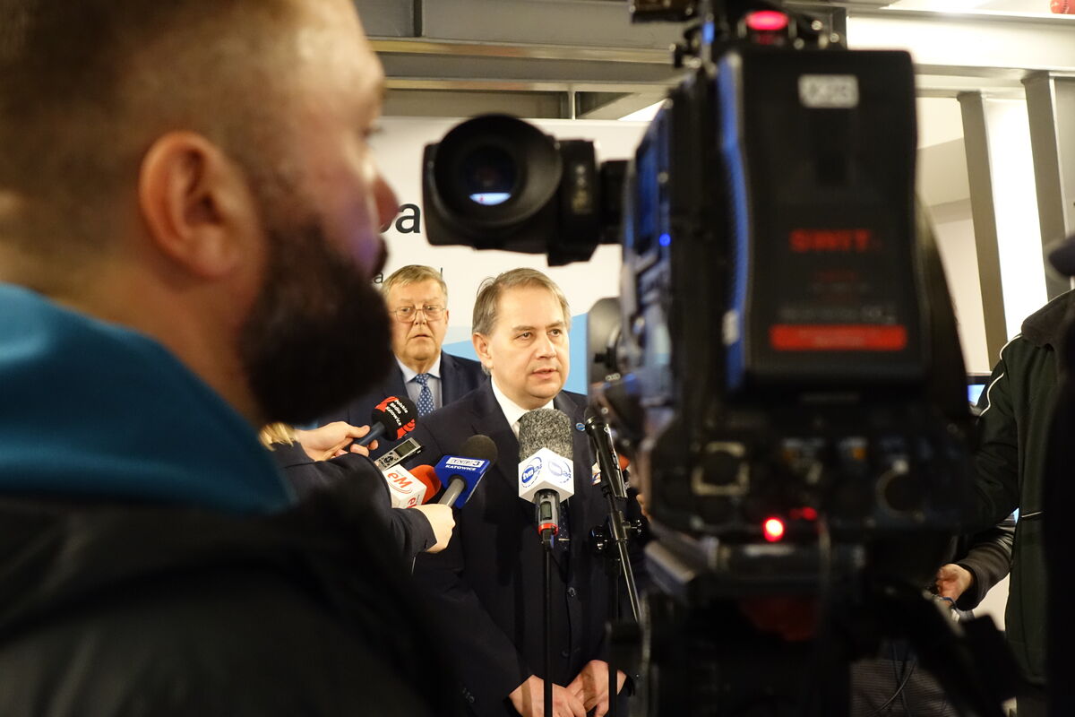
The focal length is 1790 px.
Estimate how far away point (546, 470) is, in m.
2.757
